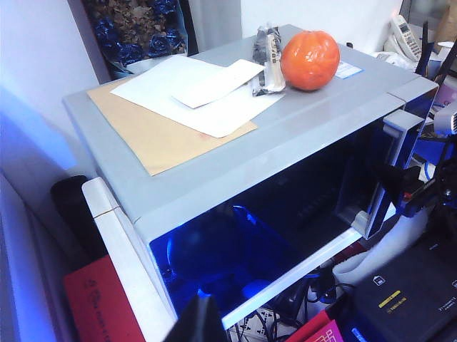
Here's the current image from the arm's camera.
Q: How far apart sideways are the gripper tips and the brown envelope at (x=162, y=142), and in what direction?
(A) left 8 centimetres
(B) right 8 centimetres
A: A
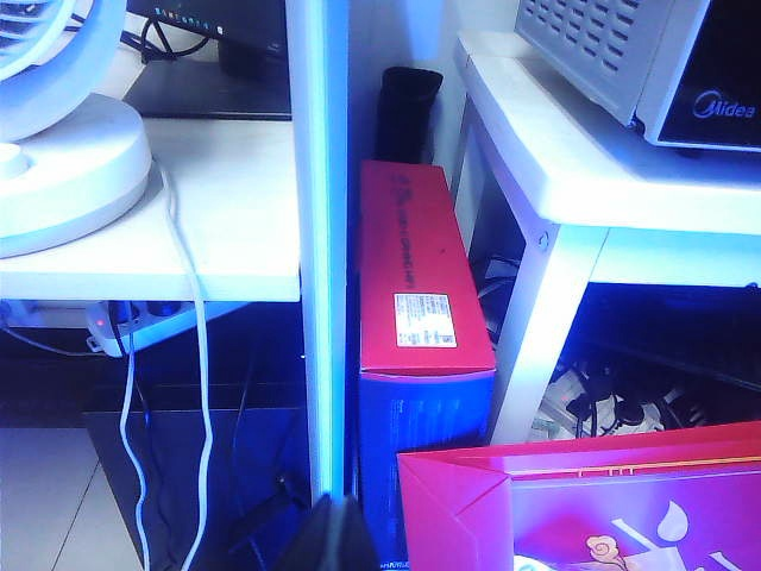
Q: How far apart sideways are the gripper tips and the microwave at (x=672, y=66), and in what direction?
(A) right 17 centimetres
(B) left 17 centimetres
A: A
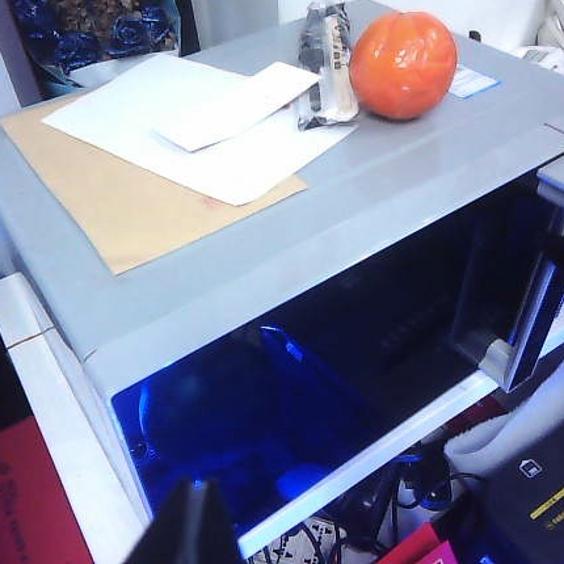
Q: How far apart sideways are the gripper tips and the brown envelope, and in what direction?
(A) right 7 centimetres
(B) left 7 centimetres
A: B
